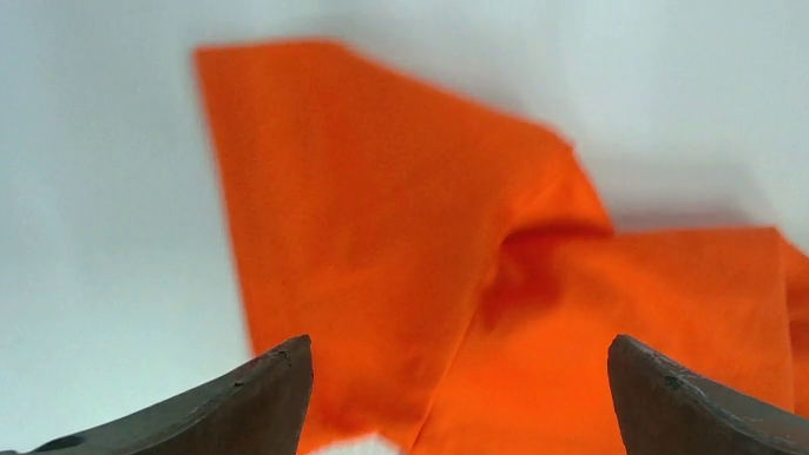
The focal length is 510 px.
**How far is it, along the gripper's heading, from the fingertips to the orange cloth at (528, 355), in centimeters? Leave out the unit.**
3.2

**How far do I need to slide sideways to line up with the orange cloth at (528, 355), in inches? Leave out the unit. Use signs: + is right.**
+1.1

